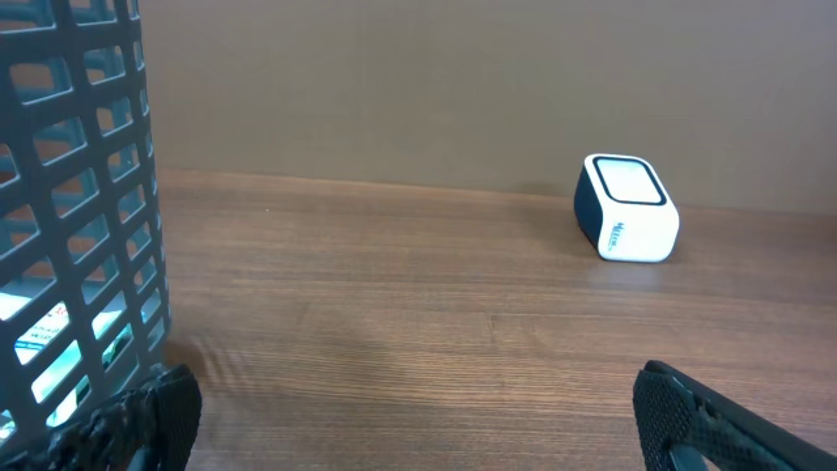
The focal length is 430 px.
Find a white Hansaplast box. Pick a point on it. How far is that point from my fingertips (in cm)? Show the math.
Where the fingertips would meet: pixel (416, 386), depth ≈ 9.5 cm
White Hansaplast box: pixel (625, 211), depth ≈ 46.0 cm
Forward = object depth − fingertip depth = 46.0 − 9.5 = 36.5 cm
Right of the fingertips ≈ 22.4 cm
Down from the fingertips ≈ -6.1 cm
Straight-line distance = √(forward² + right² + down²) = √(36.5² + 22.4² + (-6.1)²) = 43.3 cm
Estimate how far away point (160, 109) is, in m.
0.57
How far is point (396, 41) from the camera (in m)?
0.53
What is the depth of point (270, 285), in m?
0.40
